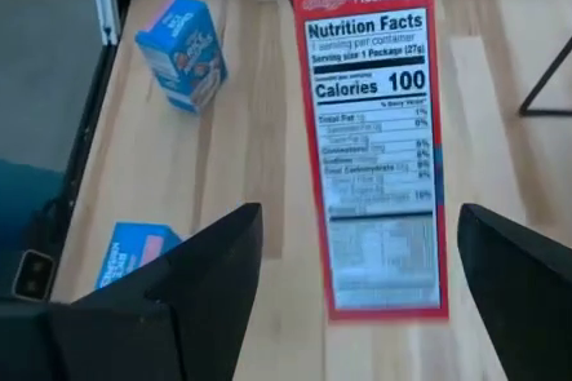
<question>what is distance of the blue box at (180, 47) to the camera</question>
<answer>About 0.427 m</answer>
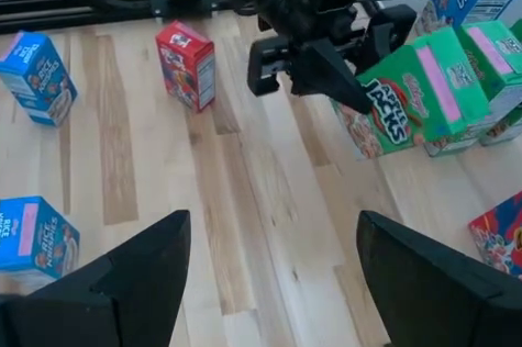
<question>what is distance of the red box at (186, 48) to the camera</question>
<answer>About 0.487 m</answer>
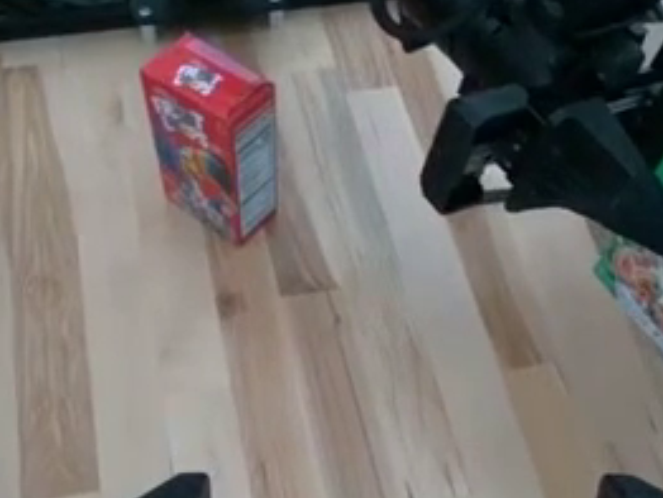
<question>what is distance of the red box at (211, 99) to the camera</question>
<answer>About 0.487 m</answer>
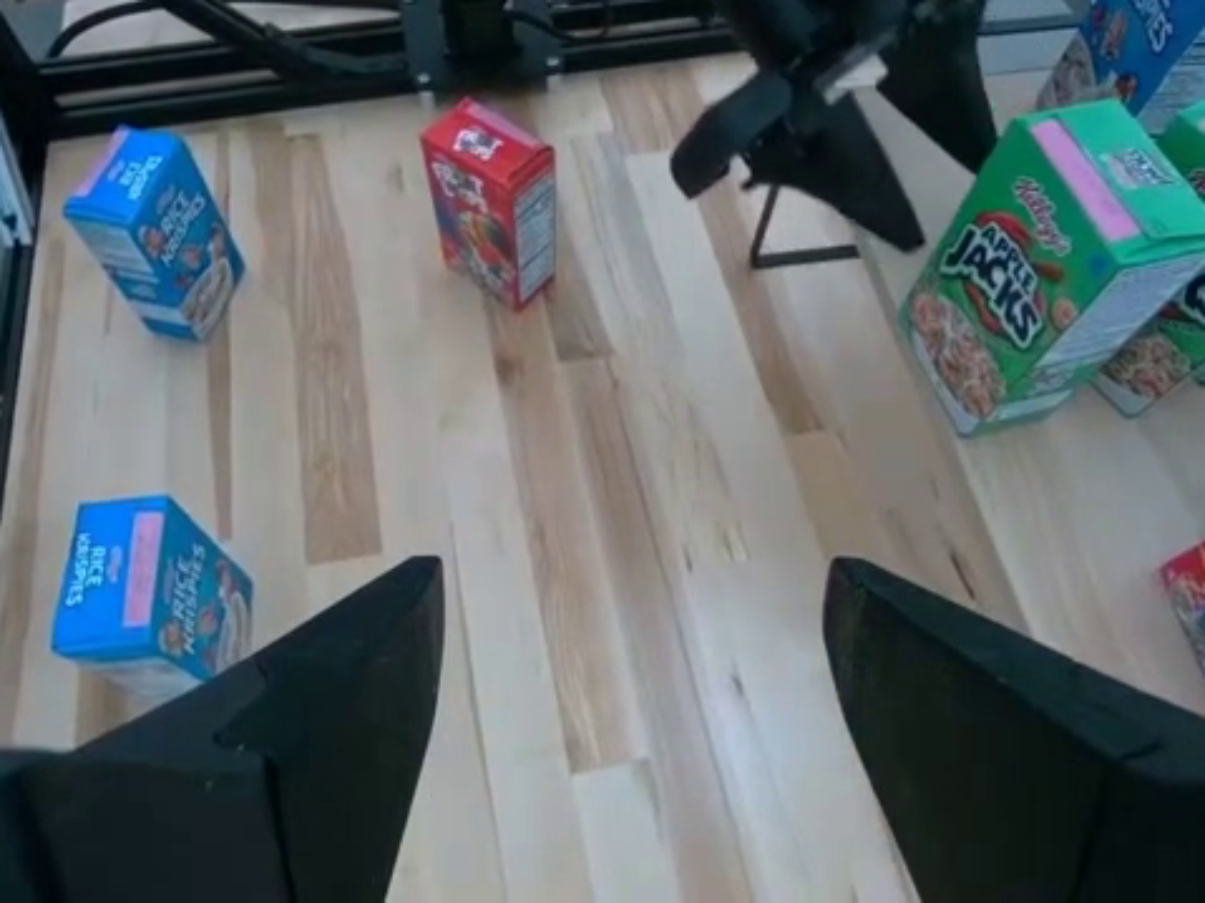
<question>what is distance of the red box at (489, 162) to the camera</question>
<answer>About 0.484 m</answer>
